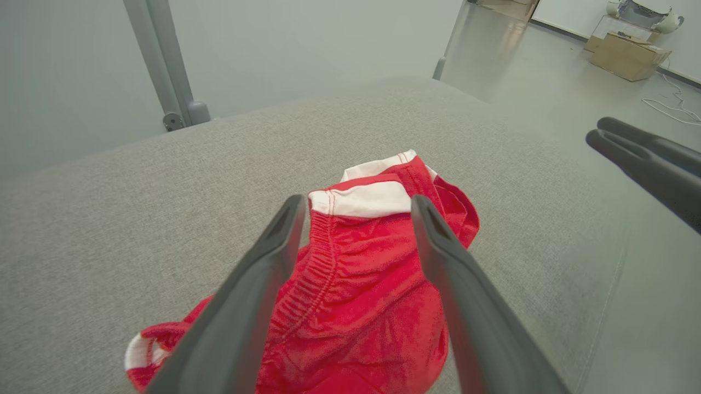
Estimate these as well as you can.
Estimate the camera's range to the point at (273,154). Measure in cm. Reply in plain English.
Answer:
Along the camera's viewing axis, the point at (273,154) is 31.2 cm out.
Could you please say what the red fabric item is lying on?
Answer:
The red fabric item is lying on a grey, textured surface.
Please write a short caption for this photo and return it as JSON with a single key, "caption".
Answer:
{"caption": "A robot gripper over a red and white garment on a grey surface"}
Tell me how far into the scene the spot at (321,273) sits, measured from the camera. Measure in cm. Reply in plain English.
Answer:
The depth of the spot at (321,273) is 14.7 cm.
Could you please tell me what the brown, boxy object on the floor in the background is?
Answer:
It is a cardboard box.
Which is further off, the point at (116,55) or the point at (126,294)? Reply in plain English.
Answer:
Of the point at (116,55) and the point at (126,294), the one farther from the camera is the point at (116,55).
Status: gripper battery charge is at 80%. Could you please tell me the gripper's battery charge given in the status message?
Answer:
The gripper's battery charge is 80%.
